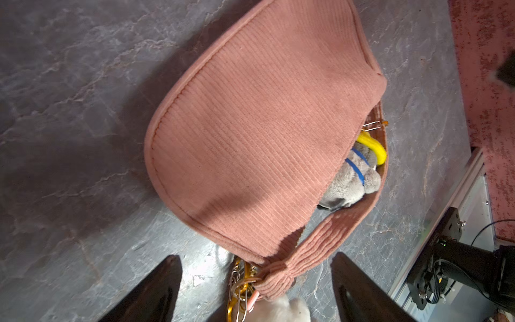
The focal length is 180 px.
How should I move — left/right, up/down — so the gripper aims at the grey plush toy? -> Right 8.1 centimeters, then up 0.3 centimeters
How distant is the bag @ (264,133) from the gripper fingertips? -> 7.9 centimeters
In the direction the gripper is pointing, how far off is the grey plush toy? -> 6.6 centimeters
